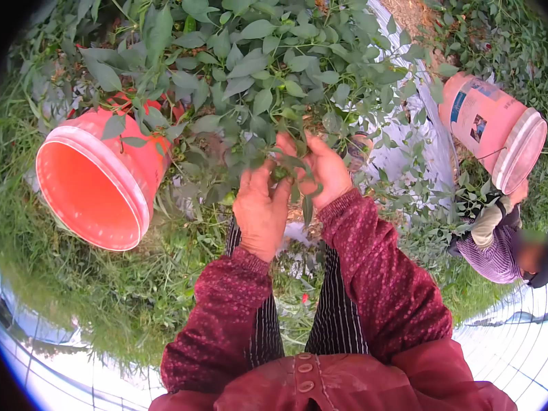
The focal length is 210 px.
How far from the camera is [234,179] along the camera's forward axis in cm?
33.0

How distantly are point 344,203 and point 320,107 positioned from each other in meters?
0.183

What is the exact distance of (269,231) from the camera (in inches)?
10.49

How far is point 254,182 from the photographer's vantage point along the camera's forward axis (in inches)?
10.67

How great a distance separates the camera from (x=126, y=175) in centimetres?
28.2

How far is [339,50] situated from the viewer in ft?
0.700

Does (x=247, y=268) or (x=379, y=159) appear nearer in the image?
(x=247, y=268)

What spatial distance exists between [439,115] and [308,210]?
0.718m

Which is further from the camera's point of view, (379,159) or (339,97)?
(379,159)

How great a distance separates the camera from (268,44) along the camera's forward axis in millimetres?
197

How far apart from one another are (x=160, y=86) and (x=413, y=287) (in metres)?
0.367

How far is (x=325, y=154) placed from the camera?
0.273 metres

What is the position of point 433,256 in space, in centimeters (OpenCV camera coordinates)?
(82.2, 26.8, 84.4)

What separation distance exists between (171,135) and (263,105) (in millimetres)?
138

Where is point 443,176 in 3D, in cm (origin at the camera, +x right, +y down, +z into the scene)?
(72.7, -12.7, 69.3)

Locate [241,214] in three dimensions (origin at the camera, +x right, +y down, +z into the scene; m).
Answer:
(-0.044, 0.012, 0.280)

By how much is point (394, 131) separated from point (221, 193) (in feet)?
1.830

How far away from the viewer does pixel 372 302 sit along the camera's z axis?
0.227m

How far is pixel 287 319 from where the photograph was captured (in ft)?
4.910

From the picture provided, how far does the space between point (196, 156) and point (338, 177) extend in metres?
0.260
